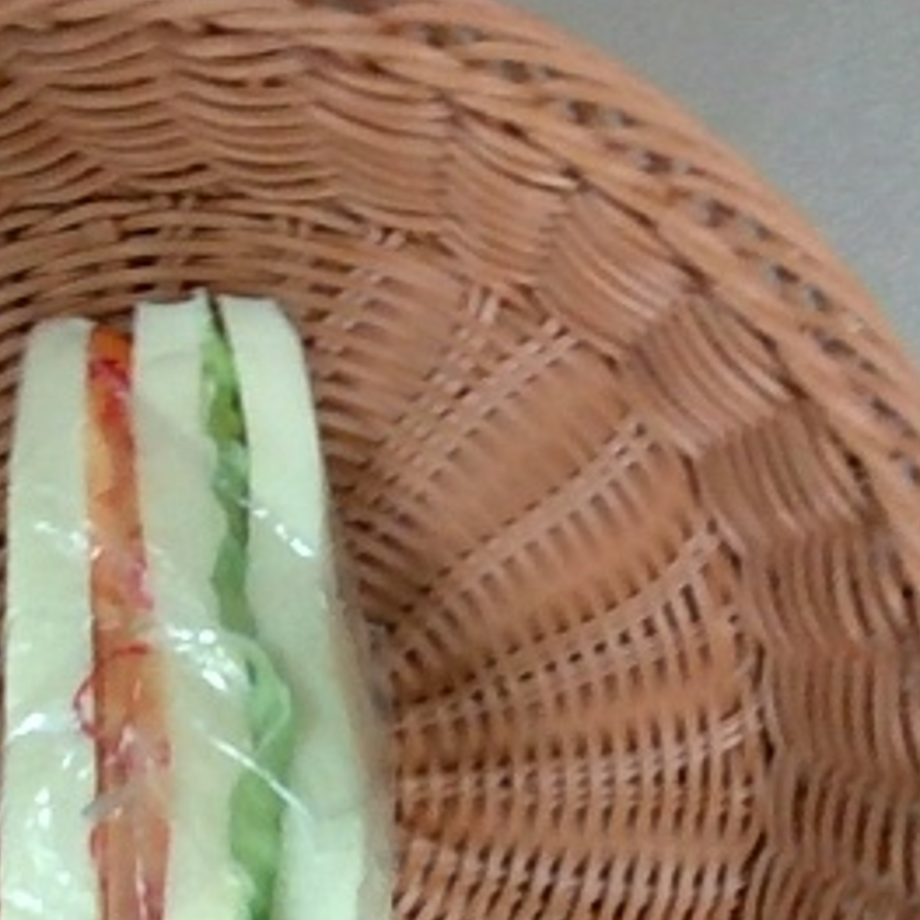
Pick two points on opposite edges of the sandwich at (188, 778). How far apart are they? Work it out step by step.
Physical size: about 5.1 cm
Edges: (1, 778), (379, 778)
Apparent size = 379 - 1 = 378 px
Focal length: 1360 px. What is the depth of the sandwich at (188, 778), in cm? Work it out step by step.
Depth = focal length * physical size / apparent size = 1360 * 5.1 / 378 = 18.3 cm
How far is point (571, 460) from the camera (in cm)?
25.1
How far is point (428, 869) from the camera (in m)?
0.269
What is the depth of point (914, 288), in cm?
25.1
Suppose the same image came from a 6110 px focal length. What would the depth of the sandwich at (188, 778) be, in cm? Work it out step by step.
Depth = focal length * physical size / apparent size = 6110 * 5.1 / 378 = 82.4 cm
